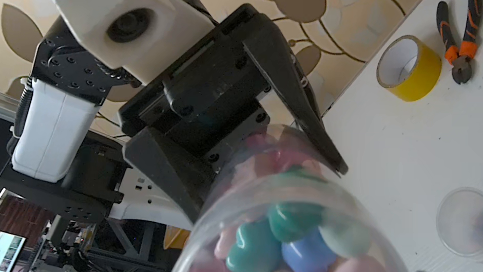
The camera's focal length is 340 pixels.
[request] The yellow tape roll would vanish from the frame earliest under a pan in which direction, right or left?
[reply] left
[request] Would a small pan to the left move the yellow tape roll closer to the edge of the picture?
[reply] yes
